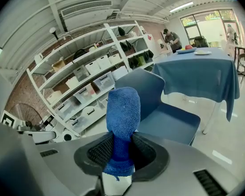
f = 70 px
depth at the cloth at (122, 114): 0.105 m
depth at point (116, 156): 0.094 m
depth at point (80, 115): 1.247 m
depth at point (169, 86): 0.569 m
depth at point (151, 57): 1.789 m
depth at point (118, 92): 0.121 m
